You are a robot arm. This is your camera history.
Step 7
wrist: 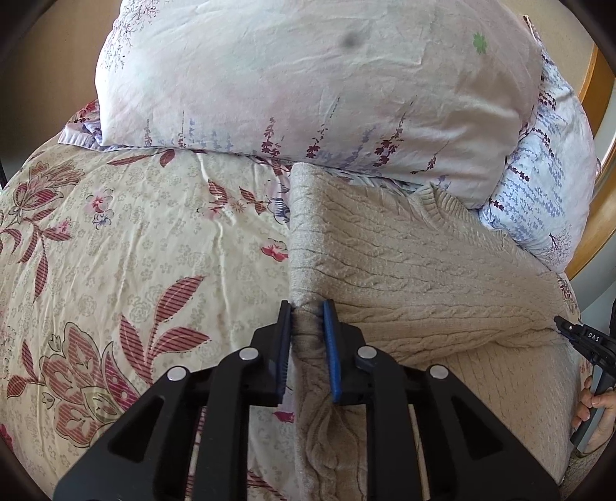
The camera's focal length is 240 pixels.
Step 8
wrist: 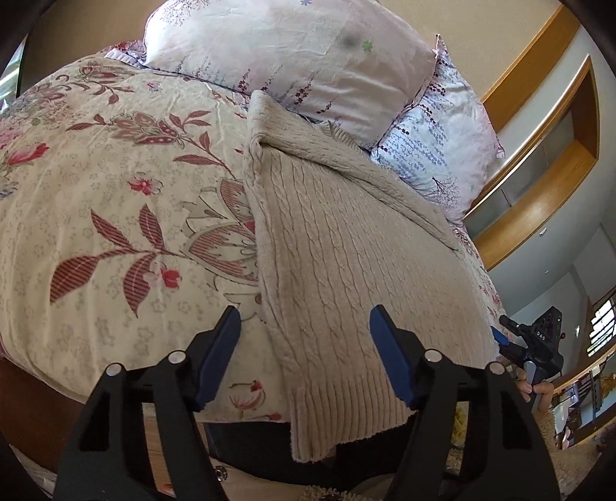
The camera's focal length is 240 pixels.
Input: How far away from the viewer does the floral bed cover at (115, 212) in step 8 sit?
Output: 11.1 centimetres
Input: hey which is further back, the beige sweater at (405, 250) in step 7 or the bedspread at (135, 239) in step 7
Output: The beige sweater
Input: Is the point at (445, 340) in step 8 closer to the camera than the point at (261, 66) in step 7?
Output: No
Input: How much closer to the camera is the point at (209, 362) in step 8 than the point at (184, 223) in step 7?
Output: 6.5 centimetres
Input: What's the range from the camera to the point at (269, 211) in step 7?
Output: 16.6 centimetres
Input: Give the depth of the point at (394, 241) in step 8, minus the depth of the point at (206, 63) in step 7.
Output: 15.4 centimetres
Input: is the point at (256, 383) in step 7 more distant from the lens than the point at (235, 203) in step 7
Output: No
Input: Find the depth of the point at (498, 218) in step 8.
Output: 139.5 centimetres
